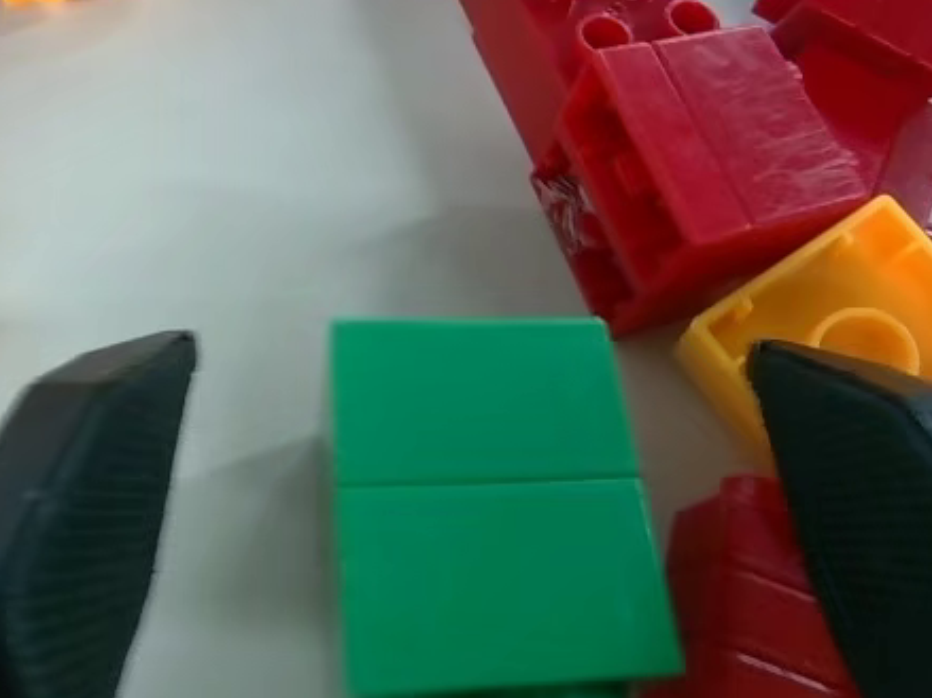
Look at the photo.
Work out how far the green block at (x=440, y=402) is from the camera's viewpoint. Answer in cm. 9.2 cm
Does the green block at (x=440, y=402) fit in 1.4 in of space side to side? yep
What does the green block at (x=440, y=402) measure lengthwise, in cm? 3.2 cm
